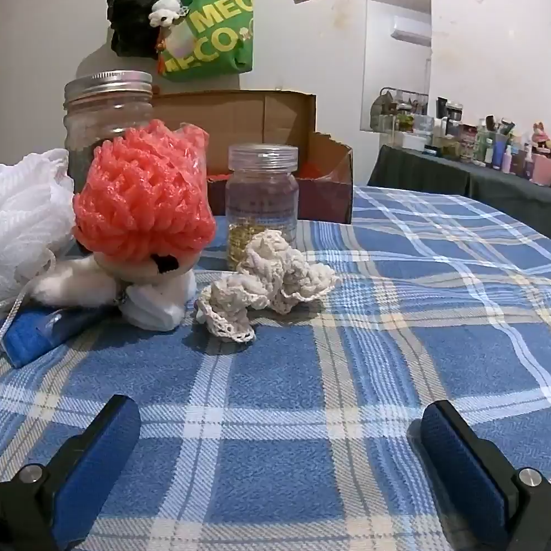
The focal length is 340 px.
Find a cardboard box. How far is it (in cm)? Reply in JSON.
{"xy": [233, 117], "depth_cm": 46.8}
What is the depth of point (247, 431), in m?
0.10
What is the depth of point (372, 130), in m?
1.23
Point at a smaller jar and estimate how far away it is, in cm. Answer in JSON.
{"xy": [261, 187], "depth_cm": 17.9}
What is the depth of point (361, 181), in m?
1.34
